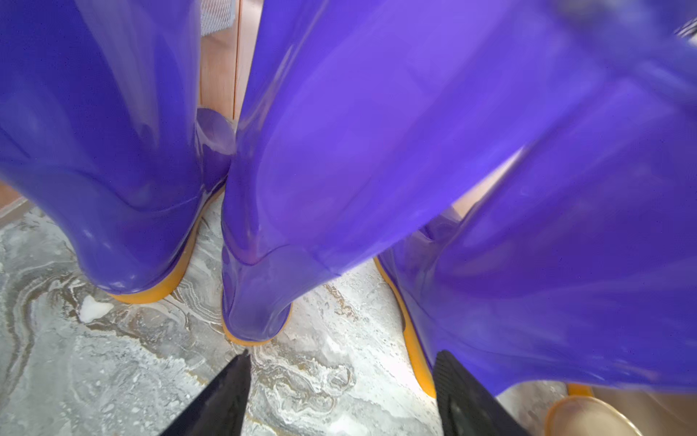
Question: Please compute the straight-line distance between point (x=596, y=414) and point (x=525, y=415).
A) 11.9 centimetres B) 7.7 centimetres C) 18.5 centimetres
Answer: B) 7.7 centimetres

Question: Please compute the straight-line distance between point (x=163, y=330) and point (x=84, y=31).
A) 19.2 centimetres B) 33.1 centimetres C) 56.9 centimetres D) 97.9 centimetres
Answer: A) 19.2 centimetres

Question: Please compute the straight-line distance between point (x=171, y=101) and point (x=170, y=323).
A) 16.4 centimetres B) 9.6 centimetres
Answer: A) 16.4 centimetres

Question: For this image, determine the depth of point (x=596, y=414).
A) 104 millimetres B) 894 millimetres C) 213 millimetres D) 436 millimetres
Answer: C) 213 millimetres

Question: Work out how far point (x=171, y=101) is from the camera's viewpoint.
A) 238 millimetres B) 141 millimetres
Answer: B) 141 millimetres

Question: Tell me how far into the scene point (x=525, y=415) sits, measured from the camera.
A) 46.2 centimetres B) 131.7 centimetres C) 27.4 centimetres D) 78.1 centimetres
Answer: C) 27.4 centimetres

